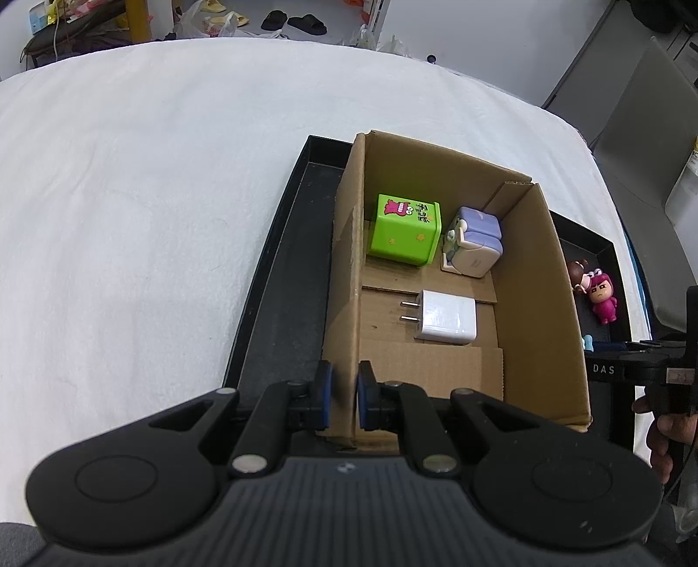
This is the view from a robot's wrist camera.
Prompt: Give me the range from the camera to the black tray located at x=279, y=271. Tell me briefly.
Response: It's 261 millimeters away.

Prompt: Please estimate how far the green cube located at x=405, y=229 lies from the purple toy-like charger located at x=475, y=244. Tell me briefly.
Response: approx 63 millimeters

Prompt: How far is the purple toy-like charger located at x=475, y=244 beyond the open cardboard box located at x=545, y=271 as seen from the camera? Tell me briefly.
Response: It's 37 millimeters farther away.

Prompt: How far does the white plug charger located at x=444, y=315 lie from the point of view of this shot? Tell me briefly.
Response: Its depth is about 246 millimeters.

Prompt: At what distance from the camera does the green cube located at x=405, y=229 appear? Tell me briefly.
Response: Depth: 237 millimeters.

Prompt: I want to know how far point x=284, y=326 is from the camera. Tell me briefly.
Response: Looks like 243 millimeters.

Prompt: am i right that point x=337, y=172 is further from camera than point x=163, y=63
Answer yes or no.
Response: No

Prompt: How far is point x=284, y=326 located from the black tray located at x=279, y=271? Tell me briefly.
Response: My estimate is 48 millimeters.

